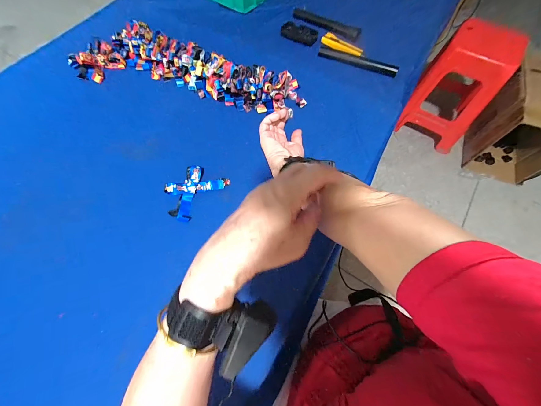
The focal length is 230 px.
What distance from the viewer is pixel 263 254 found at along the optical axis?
0.194 metres

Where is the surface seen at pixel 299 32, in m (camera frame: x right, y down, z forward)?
(0.087, -0.521, 0.706)

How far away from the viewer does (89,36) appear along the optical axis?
643 millimetres

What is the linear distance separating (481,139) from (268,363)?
1464mm

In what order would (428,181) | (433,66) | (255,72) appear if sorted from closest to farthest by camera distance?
(255,72)
(433,66)
(428,181)

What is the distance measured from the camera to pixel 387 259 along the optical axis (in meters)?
0.209

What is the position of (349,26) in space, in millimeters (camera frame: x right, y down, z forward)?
(237, -532, 695)

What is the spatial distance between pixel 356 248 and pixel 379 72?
23.43 inches

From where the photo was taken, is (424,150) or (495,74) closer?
(495,74)

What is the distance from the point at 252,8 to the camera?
2.531ft

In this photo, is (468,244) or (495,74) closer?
(468,244)

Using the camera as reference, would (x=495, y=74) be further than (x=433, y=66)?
No

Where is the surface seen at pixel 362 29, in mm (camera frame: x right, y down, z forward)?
(274, -514, 686)

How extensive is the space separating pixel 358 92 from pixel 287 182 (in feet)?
1.648

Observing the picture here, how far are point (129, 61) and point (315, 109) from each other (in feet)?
1.811

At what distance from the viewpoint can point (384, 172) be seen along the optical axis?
50.47 inches

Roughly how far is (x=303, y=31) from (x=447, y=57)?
2.717ft

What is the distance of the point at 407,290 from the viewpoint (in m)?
0.191

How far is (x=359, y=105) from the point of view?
1.865 ft

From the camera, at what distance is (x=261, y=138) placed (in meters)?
0.473

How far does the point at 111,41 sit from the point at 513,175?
1.942 m

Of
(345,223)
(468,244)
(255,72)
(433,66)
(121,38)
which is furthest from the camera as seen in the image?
(433,66)

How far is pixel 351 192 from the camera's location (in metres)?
0.267
